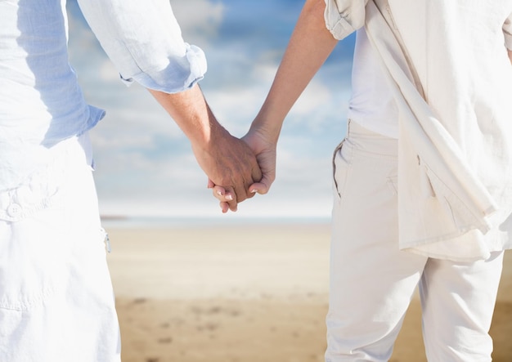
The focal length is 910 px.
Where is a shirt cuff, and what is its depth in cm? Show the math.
Location: (174, 73)
Endpoints: (127, 85), (206, 63)
Size in pixels = sqrt((206 - 127)^2 + (85 - 63)^2) = 82 px
Actual size: about 15.0 cm
Distance from the camera = focal length * actual size / size in pixels = 910 * 15.0 / 82 = 166.5 cm
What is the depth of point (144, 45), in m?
1.599
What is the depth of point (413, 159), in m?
1.810
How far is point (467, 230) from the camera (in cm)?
177.8
